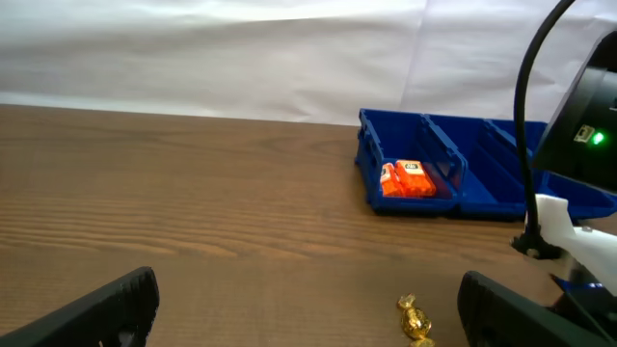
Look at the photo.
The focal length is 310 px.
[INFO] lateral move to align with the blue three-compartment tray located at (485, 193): Right 242 millimetres.
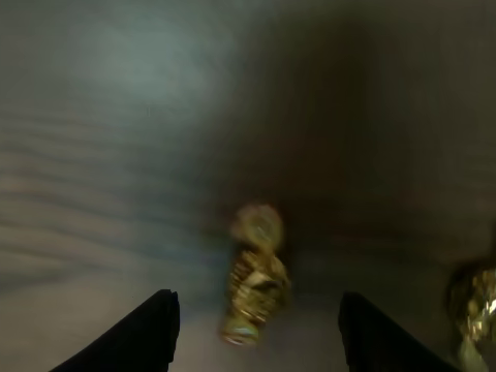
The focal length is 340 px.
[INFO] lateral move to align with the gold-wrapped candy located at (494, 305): Right 76 millimetres.
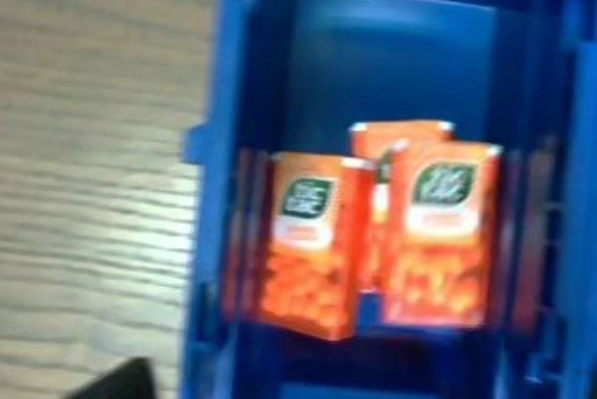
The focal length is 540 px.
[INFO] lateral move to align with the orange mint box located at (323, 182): Left 19 millimetres.
